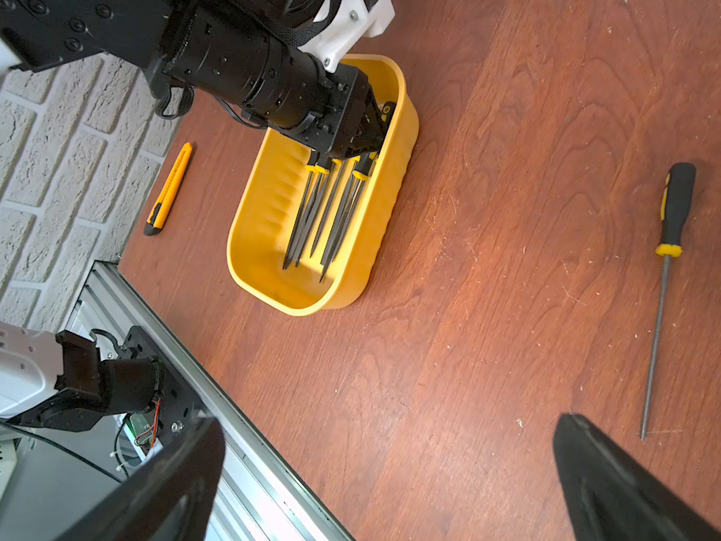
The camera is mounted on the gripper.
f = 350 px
To be level with the shallow yellow plastic tub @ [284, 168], the gripper must still advance 34.3 cm.
